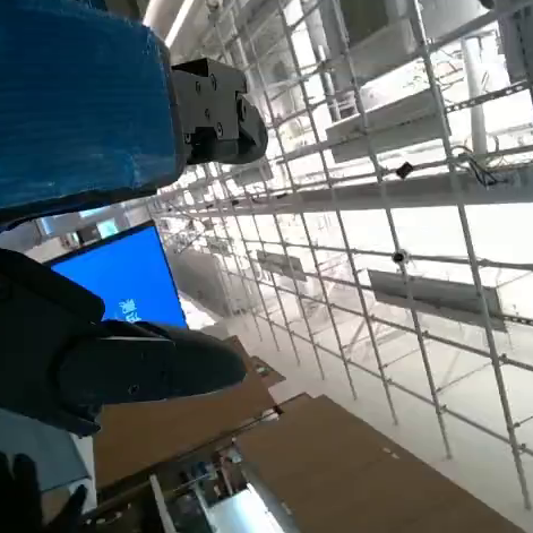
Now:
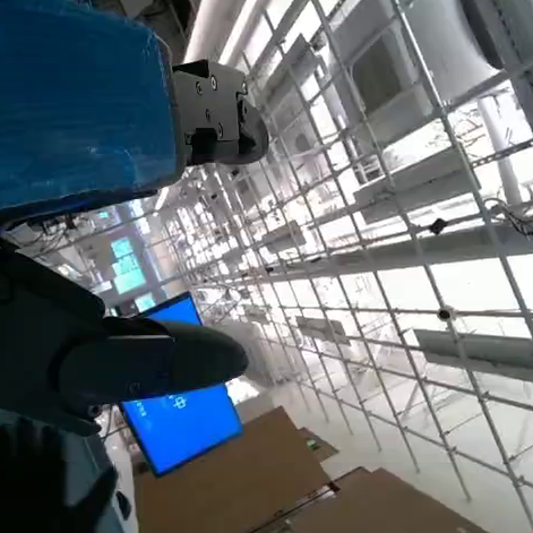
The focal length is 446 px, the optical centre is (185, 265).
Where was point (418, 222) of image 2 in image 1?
[385, 164]
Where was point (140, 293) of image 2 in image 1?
[103, 218]
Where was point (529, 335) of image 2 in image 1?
[471, 281]
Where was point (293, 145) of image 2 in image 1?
[270, 73]
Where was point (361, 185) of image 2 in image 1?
[334, 122]
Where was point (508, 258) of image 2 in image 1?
[466, 207]
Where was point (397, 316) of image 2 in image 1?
[354, 256]
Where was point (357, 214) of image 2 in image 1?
[327, 152]
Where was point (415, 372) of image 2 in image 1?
[364, 310]
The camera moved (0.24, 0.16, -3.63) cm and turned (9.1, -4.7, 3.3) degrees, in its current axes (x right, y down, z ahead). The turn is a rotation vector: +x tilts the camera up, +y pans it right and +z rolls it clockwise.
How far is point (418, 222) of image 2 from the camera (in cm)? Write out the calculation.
Same point in image 1: (385, 164)
Lens distortion: small
Corrected for the turn = (385, 164) rotated by (-9.1, 4.7, -3.3) degrees = (421, 221)
Disparity in x = 421 - 418 = 3 px, too small to triangulate
Depth ~ 313.0 cm
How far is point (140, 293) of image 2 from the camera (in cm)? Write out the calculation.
Same point in image 1: (103, 218)
Lens distortion: small
Corrected for the turn = (103, 218) rotated by (-9.1, 4.7, -3.3) degrees = (140, 293)
Disparity in x = 140 - 140 = 0 px, too small to triangulate
Depth ~ 552.5 cm
